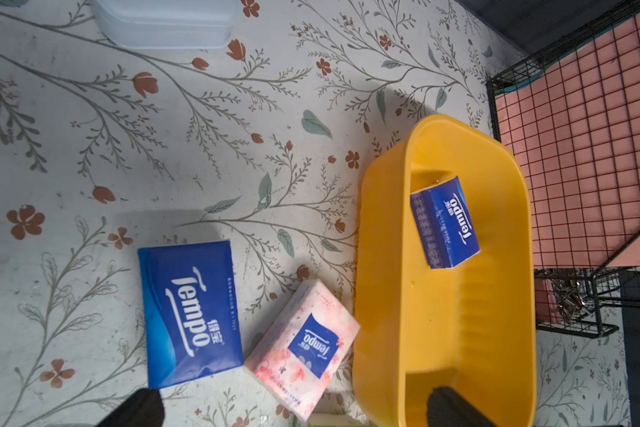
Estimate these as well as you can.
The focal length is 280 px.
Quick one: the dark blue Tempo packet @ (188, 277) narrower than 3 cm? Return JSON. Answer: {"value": false}
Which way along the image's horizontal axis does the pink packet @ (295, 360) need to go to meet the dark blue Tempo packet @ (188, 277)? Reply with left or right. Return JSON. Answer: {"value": "left"}
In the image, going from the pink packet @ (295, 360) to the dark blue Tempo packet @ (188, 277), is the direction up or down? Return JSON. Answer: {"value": "up"}
